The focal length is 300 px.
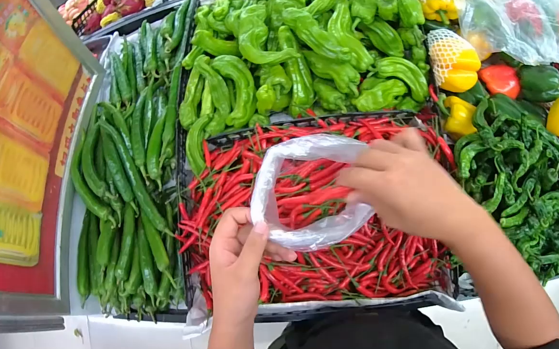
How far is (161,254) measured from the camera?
50.0 centimetres

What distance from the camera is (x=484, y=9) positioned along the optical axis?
0.45 meters

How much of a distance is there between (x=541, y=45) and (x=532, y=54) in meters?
0.08

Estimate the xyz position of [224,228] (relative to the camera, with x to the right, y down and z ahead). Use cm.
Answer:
(-6.0, 5.7, 31.5)

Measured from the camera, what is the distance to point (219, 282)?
0.972 ft

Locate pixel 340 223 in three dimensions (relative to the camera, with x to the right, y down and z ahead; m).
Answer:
(0.075, 0.060, 0.356)

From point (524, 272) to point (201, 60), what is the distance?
611mm

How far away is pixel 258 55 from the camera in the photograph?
0.49 meters

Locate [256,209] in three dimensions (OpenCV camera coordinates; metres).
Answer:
(-0.025, 0.038, 0.322)

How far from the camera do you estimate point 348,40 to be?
493 mm

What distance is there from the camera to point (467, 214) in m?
0.24

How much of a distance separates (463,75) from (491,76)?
148 mm

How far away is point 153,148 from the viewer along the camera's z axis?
53.8 centimetres

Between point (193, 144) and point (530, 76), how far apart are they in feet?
2.35

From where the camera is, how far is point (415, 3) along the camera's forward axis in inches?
18.08

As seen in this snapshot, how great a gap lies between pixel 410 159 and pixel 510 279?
0.17 metres

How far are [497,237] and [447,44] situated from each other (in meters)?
0.39

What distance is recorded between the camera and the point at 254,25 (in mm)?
521
